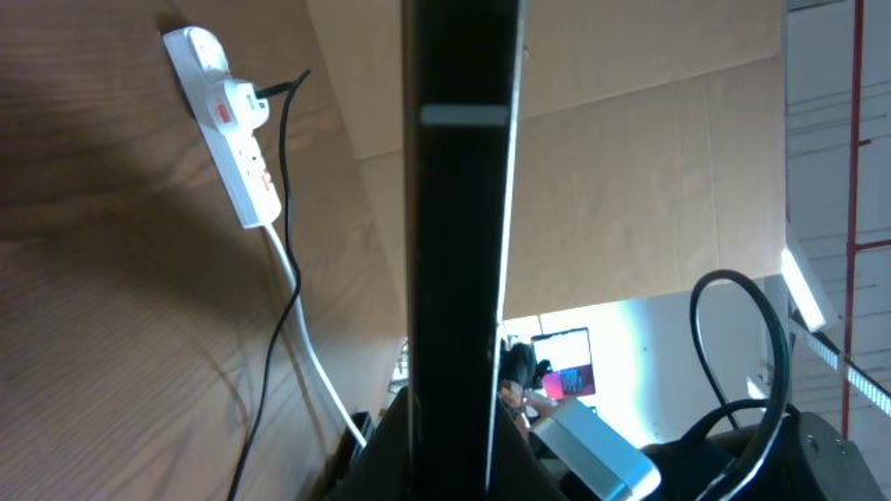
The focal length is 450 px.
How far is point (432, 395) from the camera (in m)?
0.061
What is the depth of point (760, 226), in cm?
86.5
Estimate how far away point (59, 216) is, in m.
0.301
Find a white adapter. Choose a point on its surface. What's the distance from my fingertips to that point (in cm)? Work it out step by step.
Where the fingertips would meet: at (444, 411), depth ~ 9.5 cm
White adapter: at (230, 112), depth ~ 44.0 cm
Forward = object depth - fingertip depth = 44.0 - 9.5 = 34.5 cm
Right of the fingertips ~ -21.3 cm
Down from the fingertips ~ -17.0 cm
Straight-line distance = sqrt(forward**2 + right**2 + down**2) = sqrt(34.5**2 + (-21.3)**2 + (-17.0)**2) = 44.0 cm
